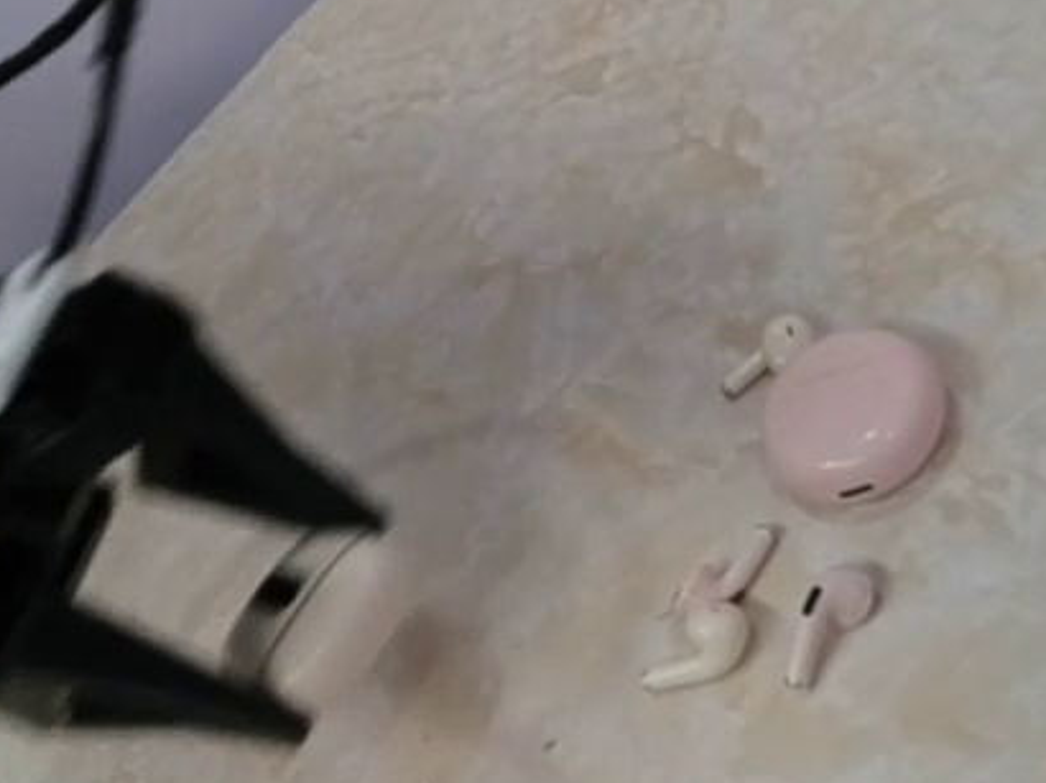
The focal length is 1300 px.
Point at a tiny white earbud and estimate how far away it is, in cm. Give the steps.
Position in the image: (840, 605)
Edges: (786, 675), (863, 573)
Span in the image = √((863 - 786)² + (675 - 573)²) = 128 px
Actual span ≈ 3.0 cm
Depth = focal length · actual span / span in the image = 1300 · 3.0 / 128 = 30.5 cm
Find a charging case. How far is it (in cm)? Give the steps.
Position in the image: (855, 406)
Edges: (764, 420), (945, 420)
Span in the image = 945 - 764 = 181 px
Actual span ≈ 4.7 cm
Depth = focal length · actual span / span in the image = 1300 · 4.7 / 181 = 33.8 cm
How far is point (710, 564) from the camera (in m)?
0.345
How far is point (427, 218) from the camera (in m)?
0.549
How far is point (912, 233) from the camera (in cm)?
37.7
